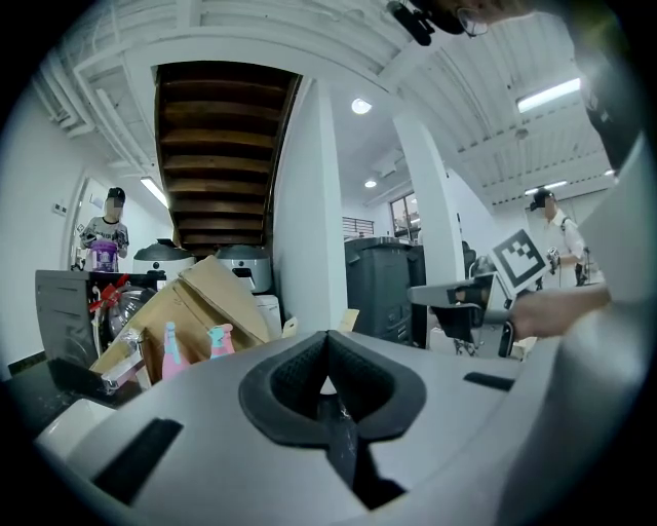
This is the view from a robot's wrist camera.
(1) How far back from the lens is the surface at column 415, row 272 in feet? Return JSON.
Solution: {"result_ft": 4.1}
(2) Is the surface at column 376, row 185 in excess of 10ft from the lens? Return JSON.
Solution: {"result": true}
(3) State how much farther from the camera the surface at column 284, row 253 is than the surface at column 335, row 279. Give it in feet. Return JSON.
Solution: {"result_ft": 2.8}
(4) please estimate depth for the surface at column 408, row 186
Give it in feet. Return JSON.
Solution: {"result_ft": 18.5}
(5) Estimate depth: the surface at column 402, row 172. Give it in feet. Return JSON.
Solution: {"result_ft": 16.9}
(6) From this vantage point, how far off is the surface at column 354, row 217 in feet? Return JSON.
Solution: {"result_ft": 20.0}
